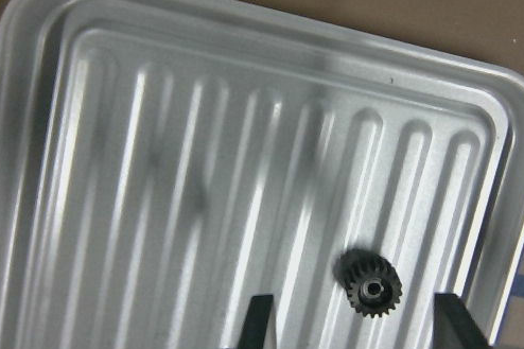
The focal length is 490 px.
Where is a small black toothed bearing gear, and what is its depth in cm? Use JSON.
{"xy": [368, 276], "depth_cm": 18.8}
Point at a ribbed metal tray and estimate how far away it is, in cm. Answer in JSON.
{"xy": [189, 147], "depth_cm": 18.5}
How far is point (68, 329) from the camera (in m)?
0.190
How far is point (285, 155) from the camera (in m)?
0.190
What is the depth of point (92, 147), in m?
0.180
